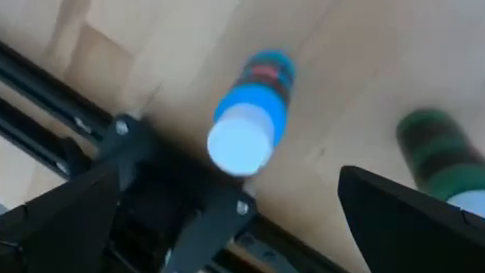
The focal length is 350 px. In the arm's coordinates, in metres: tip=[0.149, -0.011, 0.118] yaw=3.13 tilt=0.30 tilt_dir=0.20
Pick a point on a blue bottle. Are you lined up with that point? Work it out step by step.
Blue bottle: pixel (251, 115)
Going straight down, the gripper lands at: (247, 129)
Gap right in the picture: about 0.001 m
Gap up in the picture: about 0.003 m
Picture right, in the arm's axes = (cos(yaw), sin(yaw)) = (cos(3.13), sin(3.13)) = (-1.000, 0.012)
Picture up, in the arm's axes = (-sin(yaw), cos(yaw)) = (-0.012, -1.000)
Move = gap right * picture right + gap up * picture up = 0.001 * (-1.000, 0.012) + 0.003 * (-0.012, -1.000) = (-0.001, -0.003) m
Goal = tip + move = (0.149, -0.011) + (-0.001, -0.003) = (0.148, -0.014) m
Distance to move = sqrt((-0.001)^2 + (-0.003)^2) = 0.003 m
Lined up (within 0.02 m)? 0.003 < 0.02, so yes
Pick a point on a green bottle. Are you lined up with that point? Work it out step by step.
Green bottle: pixel (453, 160)
Going straight down, the gripper lands at: (247, 129)
Gap right in the picture: about 0.092 m
Gap up in the picture: about -0.022 m
Picture right, in the arm's axes = (cos(yaw), sin(yaw)) = (cos(3.13), sin(3.13)) = (-1.000, 0.012)
Picture up, in the arm's axes = (-sin(yaw), cos(yaw)) = (-0.012, -1.000)
Move = gap right * picture right + gap up * picture up = 0.092 * (-1.000, 0.012) + (-0.022) * (-0.012, -1.000) = (-0.092, 0.023) m
Goal = tip + move = (0.149, -0.011) + (-0.092, 0.023) = (0.057, 0.012) m
Distance to move = sqrt((-0.092)^2 + 0.023^2) = 0.095 m
Lined up (within 0.02 m)? 0.095 >= 0.02, so no
